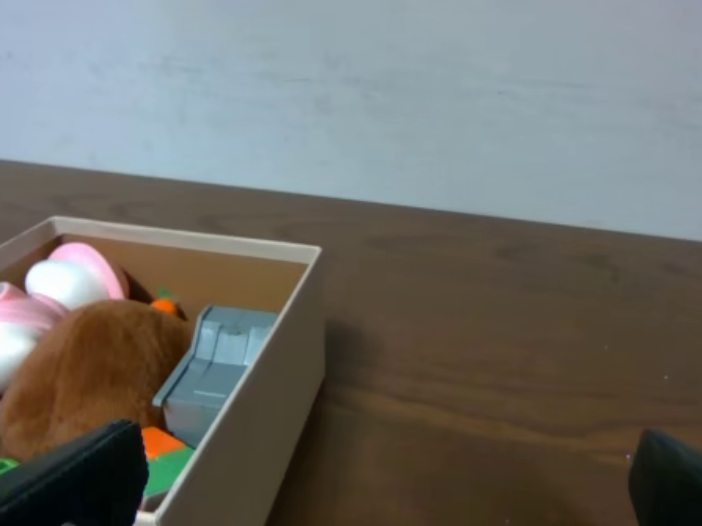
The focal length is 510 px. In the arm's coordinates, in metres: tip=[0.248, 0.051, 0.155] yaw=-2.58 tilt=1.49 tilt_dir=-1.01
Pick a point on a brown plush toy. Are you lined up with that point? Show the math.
Brown plush toy: at (96, 368)
Where the gripper would land if lowered straight down: below the picture
Error right in the picture: about -0.136 m
Error up in the picture: about 0.123 m
Picture right, in the arm's axes = (cos(yaw), sin(yaw)) = (cos(-2.58), sin(-2.58)) = (-0.846, -0.533)
Picture up, in the arm's axes = (-sin(yaw), cos(yaw)) = (0.533, -0.846)
Move = error right * picture right + error up * picture up = -0.136 * (-0.846, -0.533) + 0.123 * (0.533, -0.846) = (0.181, -0.032) m
Goal = tip + move = (0.248, 0.051) + (0.181, -0.032) = (0.429, 0.019) m
Length of the move = sqrt(0.181^2 + (-0.032)^2) = 0.184 m
Lined up (within 0.02 m)? 0.184 >= 0.02, so no
